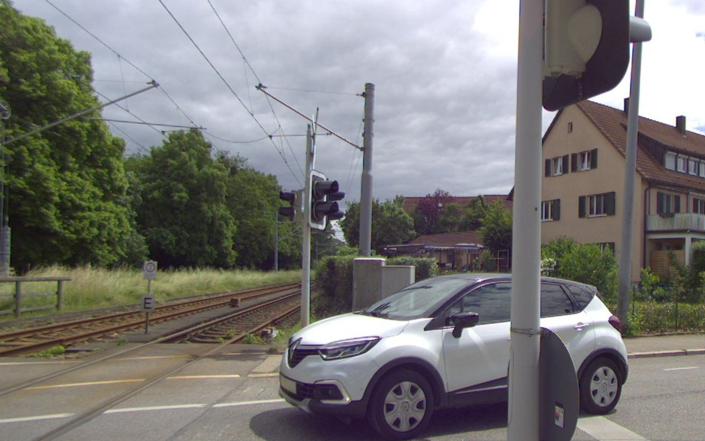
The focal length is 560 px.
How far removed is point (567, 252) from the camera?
946 inches

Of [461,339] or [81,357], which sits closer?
[461,339]

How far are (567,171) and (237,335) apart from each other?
29101 mm

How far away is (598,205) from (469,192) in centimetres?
4088

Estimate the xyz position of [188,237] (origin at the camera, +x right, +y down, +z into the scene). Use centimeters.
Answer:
(-1989, 217, 7164)

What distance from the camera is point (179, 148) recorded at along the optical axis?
7412 cm

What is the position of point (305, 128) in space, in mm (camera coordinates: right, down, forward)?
(-841, -1626, 10728)

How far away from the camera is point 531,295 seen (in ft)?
8.51

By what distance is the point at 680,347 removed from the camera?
38.2 ft

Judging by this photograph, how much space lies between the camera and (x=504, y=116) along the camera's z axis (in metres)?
2.65

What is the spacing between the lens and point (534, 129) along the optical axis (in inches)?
102

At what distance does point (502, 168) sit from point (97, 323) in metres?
12.9

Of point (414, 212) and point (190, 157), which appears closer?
point (414, 212)

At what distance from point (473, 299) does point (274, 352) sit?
166 inches

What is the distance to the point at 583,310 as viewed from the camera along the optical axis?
605 cm

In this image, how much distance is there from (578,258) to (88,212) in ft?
91.4

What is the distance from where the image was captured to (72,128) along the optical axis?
3522 cm

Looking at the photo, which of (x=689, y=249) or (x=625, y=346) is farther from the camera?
(x=689, y=249)

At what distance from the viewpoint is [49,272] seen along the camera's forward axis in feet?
61.6

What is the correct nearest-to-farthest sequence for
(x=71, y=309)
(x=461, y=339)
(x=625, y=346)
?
(x=461, y=339) < (x=625, y=346) < (x=71, y=309)

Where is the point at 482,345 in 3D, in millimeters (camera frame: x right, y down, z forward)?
(1325, 1221, 5490)

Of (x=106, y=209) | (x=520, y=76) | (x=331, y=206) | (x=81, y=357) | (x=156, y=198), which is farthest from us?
(x=156, y=198)

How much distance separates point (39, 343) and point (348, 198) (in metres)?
51.4
